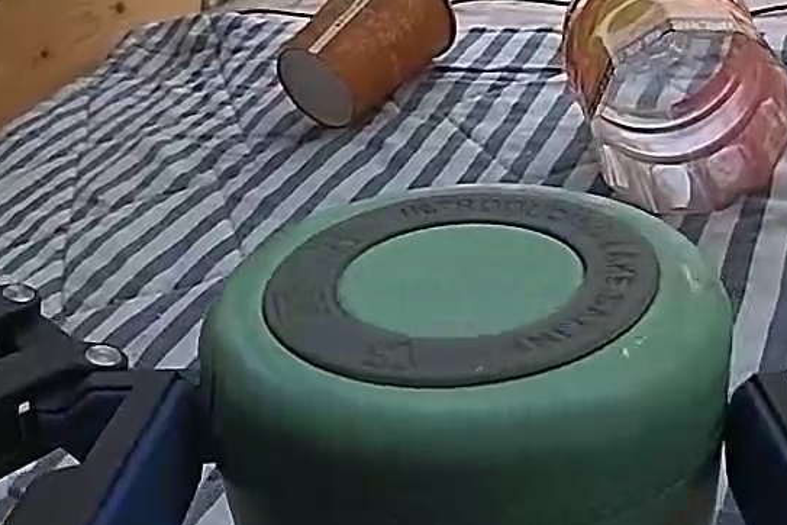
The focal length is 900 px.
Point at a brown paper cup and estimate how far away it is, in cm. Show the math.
Position in the image: (370, 35)
Edge pixels: (325, 2), (407, 84)
Apparent size = √((407 − 325)² + (84 − 2)²) = 116 px
True size ≈ 6.3 cm
Distance = focal length × true size ÷ apparent size = 900 × 6.3 ÷ 116 = 48.9 cm
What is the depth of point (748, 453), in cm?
10.8
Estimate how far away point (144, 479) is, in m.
0.10
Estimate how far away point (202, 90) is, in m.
0.58
